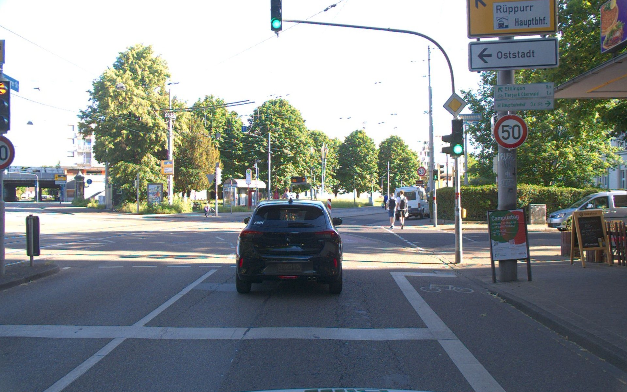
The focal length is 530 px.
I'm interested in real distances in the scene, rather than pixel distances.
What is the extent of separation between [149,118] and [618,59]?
46.4 metres

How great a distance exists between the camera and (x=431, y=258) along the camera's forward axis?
43.7 ft

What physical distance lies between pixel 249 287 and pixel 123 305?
181cm

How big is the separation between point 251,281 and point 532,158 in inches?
985

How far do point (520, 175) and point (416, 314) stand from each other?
26.0 metres

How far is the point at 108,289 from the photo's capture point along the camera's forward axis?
8371 mm

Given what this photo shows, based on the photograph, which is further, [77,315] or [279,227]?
[279,227]

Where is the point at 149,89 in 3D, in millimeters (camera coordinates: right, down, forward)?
(-16053, -9295, 50054)

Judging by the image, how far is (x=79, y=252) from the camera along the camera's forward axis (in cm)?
1394

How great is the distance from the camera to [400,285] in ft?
30.3

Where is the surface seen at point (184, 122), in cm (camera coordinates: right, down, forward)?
(-1326, -663, 5206)

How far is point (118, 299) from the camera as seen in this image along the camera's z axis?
25.2 ft

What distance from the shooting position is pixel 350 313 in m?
7.02

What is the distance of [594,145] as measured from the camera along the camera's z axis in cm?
3063

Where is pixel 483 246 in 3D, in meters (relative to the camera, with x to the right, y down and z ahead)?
(5.07, 1.58, 16.20)

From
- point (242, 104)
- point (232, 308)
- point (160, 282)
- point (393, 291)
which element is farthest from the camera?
point (242, 104)

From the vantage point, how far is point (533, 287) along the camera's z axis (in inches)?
341

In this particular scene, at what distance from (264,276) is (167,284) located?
7.05 ft

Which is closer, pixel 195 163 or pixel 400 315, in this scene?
pixel 400 315

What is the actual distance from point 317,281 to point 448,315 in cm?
195

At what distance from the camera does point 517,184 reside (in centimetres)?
2906

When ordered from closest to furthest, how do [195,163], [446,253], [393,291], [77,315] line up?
1. [77,315]
2. [393,291]
3. [446,253]
4. [195,163]
